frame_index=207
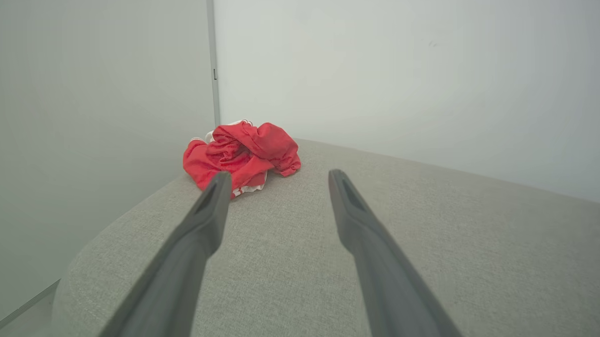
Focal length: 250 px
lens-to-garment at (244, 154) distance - 37 cm
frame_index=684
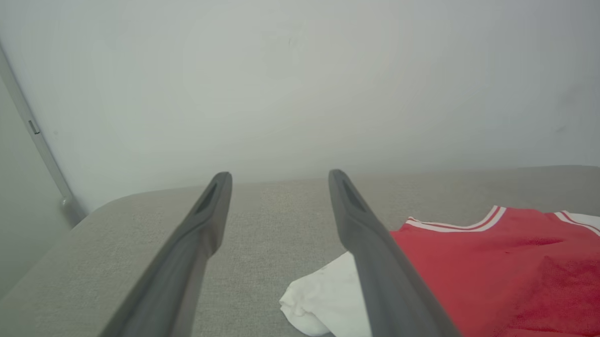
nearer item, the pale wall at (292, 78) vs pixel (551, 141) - the pale wall at (292, 78)
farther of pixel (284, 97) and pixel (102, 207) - pixel (284, 97)
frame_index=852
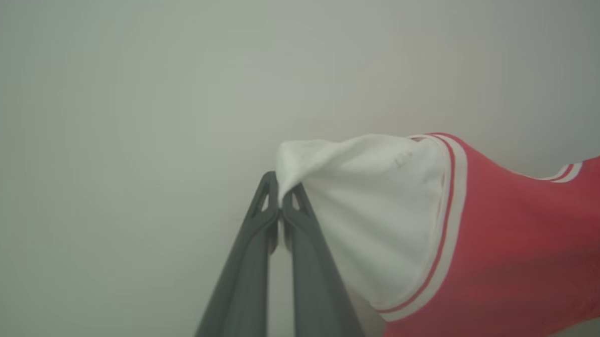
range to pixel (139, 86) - 26 cm
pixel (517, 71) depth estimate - 30 cm
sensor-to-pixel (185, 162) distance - 30 cm
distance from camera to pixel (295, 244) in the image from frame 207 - 30 cm
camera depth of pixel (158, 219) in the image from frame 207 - 33 cm
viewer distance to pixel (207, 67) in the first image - 79 cm
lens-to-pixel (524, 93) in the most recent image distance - 31 cm
